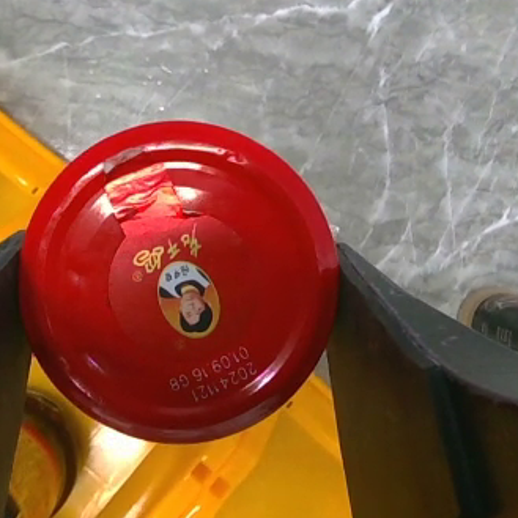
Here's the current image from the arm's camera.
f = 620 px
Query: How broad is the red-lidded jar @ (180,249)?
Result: About 2.5 in.
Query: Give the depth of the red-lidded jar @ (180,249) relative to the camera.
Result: Depth: 4.9 in.
